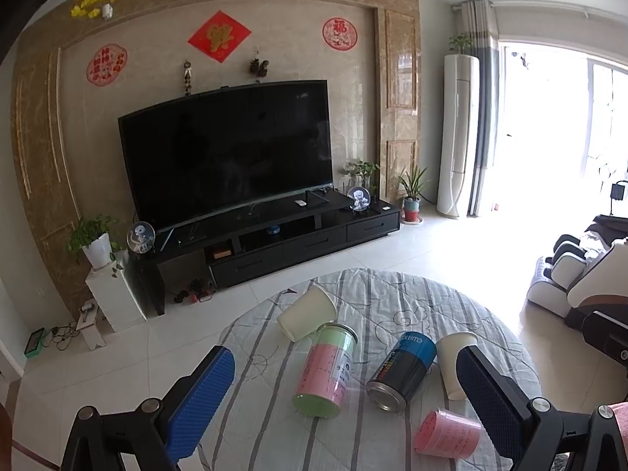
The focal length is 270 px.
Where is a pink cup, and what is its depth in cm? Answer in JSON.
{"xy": [448, 435], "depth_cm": 25.3}
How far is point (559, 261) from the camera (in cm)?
126.8
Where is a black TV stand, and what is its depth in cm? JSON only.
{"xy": [280, 245], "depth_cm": 176.9}
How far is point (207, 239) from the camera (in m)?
1.512
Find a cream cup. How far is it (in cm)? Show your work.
Location: (308, 313)
Edge pixels: (287, 337), (329, 295)
Apparent span = √((329 - 287)² + (337 - 295)²) = 59 px
Real span ≈ 10.1 cm
Distance from the camera = focal length · real span / apparent span = 270 · 10.1 / 59 = 46.2 cm
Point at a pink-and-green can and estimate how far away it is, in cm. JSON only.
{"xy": [326, 372], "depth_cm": 33.4}
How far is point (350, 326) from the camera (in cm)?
48.3
